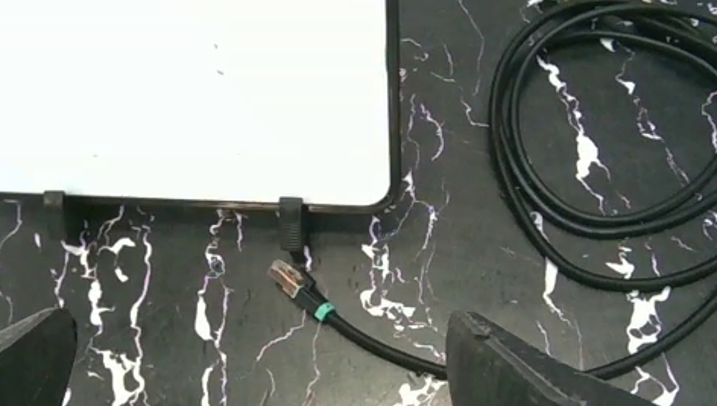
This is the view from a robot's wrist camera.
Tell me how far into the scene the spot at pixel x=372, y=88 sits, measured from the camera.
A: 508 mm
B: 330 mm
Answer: B
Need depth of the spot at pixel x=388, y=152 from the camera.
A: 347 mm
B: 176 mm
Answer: A
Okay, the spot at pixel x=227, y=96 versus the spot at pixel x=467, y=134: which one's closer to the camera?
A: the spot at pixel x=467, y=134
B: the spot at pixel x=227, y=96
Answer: B
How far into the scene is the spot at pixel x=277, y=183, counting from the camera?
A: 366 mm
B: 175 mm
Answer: A
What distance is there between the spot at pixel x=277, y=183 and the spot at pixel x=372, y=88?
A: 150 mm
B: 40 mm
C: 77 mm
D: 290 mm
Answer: C
